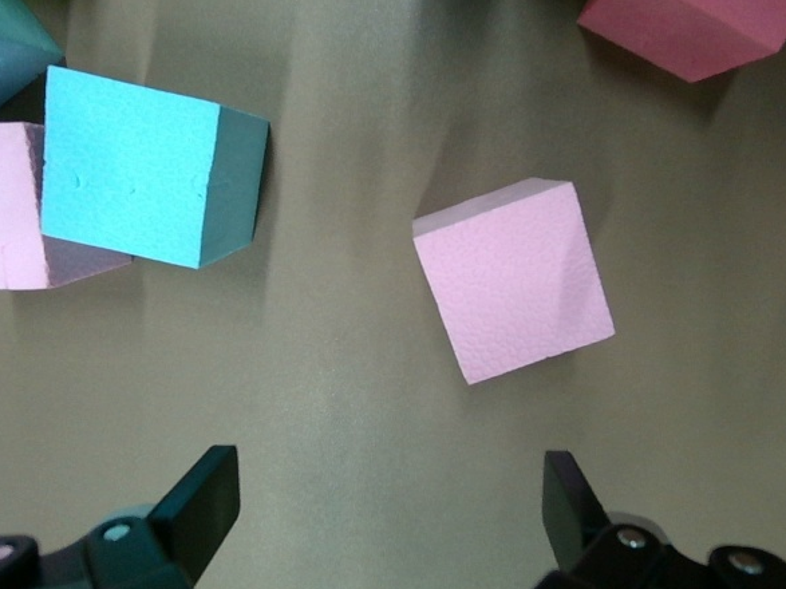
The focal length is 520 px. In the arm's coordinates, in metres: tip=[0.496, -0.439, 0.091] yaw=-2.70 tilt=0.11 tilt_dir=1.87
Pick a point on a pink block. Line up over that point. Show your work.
Pink block: at (508, 263)
Where the gripper would land: (406, 367)
Error right in the image ≈ 0.041 m
Error up in the image ≈ 0.063 m
Image right, in the arm's axes = (cos(yaw), sin(yaw)) = (cos(-2.70), sin(-2.70)) = (-0.904, -0.427)
Image up, in the arm's axes = (-sin(yaw), cos(yaw)) = (0.427, -0.904)
Move = error right × image right + error up × image up = 0.041 × (-0.904, -0.427) + 0.063 × (0.427, -0.904) = (-0.010, -0.074) m
Goal = tip + move = (0.496, -0.439) + (-0.010, -0.074) = (0.486, -0.513) m
Length of the move = √((-0.010)² + (-0.074)²) = 0.075 m
Lined up to begin with (within 0.02 m)? 0.075 ≥ 0.02, so no
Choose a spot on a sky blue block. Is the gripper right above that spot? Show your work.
Sky blue block: at (154, 172)
Where the gripper would land: (406, 367)
Error right in the image ≈ -0.084 m
Error up in the image ≈ 0.097 m
Image right, in the arm's axes = (cos(yaw), sin(yaw)) = (cos(-2.70), sin(-2.70)) = (-0.904, -0.427)
Image up, in the arm's axes = (-sin(yaw), cos(yaw)) = (0.427, -0.904)
Move = error right × image right + error up × image up = -0.084 × (-0.904, -0.427) + 0.097 × (0.427, -0.904) = (0.117, -0.052) m
Goal = tip + move = (0.496, -0.439) + (0.117, -0.052) = (0.613, -0.491) m
Length of the move = √(0.117² + (-0.052)²) = 0.128 m
Lined up (within 0.02 m)? 0.128 ≥ 0.02, so no
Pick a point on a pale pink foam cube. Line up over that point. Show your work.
Pale pink foam cube: at (28, 261)
Where the gripper would land: (406, 367)
Error right in the image ≈ -0.135 m
Error up in the image ≈ 0.066 m
Image right, in the arm's axes = (cos(yaw), sin(yaw)) = (cos(-2.70), sin(-2.70)) = (-0.904, -0.427)
Image up, in the arm's axes = (-sin(yaw), cos(yaw)) = (0.427, -0.904)
Move = error right × image right + error up × image up = -0.135 × (-0.904, -0.427) + 0.066 × (0.427, -0.904) = (0.150, -0.002) m
Goal = tip + move = (0.496, -0.439) + (0.150, -0.002) = (0.646, -0.441) m
Length of the move = √(0.150² + (-0.002)²) = 0.150 m
Lined up to begin with (within 0.02 m)? 0.150 ≥ 0.02, so no
